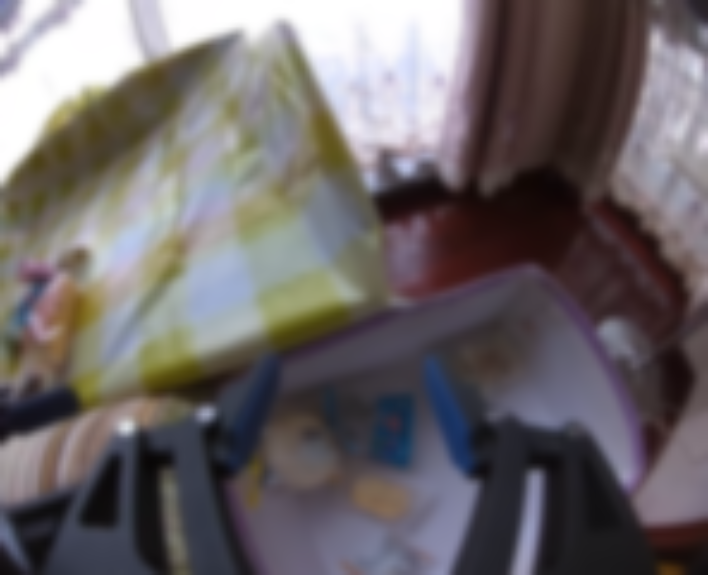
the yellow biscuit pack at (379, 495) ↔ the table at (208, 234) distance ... 29.5 cm.
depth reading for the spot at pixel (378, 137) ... 96.3 cm.
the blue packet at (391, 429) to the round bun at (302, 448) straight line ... 8.3 cm.
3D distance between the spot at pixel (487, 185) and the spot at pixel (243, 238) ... 102.1 cm.
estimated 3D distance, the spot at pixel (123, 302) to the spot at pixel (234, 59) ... 42.0 cm.
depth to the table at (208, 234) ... 24.6 cm.
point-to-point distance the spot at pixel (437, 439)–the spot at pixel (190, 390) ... 22.9 cm.
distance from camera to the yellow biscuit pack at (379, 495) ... 22.0 cm.
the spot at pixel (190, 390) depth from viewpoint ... 18.5 cm.
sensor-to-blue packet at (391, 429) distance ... 24.3 cm.
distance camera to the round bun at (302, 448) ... 21.6 cm.
